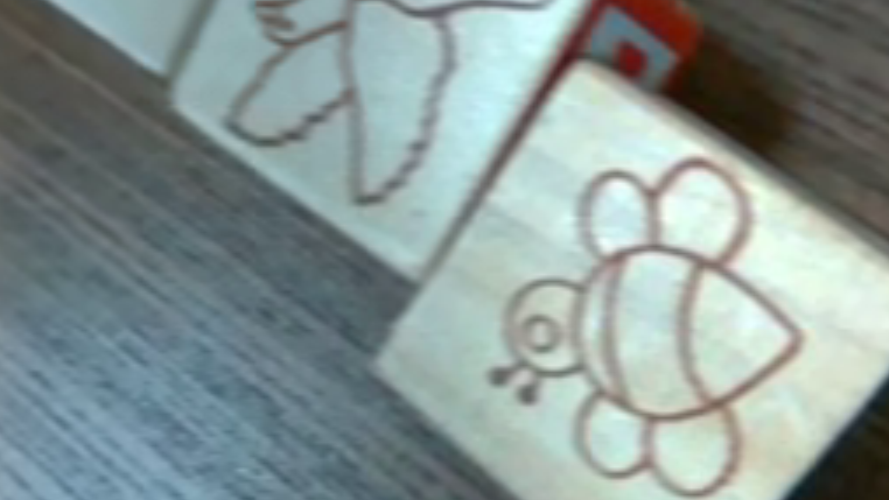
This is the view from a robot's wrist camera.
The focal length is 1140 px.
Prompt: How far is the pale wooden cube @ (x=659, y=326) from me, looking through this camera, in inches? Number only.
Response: 3.1

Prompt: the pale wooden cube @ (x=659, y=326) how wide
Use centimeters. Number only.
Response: 2.9

